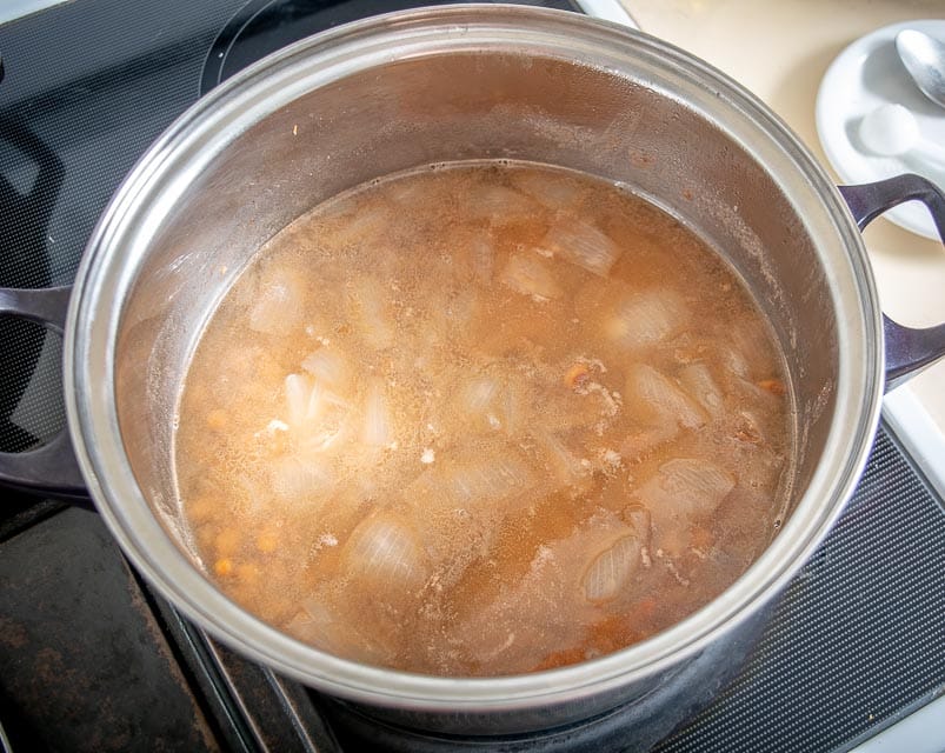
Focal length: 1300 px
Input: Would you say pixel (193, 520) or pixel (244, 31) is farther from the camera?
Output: Pixel (244, 31)
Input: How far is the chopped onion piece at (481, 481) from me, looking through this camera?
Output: ~47.0 cm
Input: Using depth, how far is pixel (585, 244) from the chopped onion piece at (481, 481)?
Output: ~11.0 cm
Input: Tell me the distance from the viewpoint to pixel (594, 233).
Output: ~52.0 cm
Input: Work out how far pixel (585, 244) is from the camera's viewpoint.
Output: ~51.7 cm
